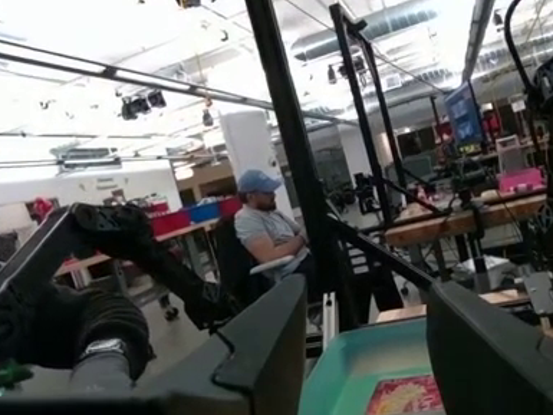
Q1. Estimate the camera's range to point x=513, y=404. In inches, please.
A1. Its depth is about 2.4 in.

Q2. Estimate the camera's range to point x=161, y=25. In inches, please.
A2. Its depth is about 153.2 in.

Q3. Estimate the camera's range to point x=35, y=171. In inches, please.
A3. Its depth is about 197.8 in.

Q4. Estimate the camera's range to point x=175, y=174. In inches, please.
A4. Its depth is about 220.3 in.

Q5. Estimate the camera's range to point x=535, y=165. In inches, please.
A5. Its depth is about 90.9 in.

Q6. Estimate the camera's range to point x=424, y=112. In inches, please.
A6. Its depth is about 203.8 in.

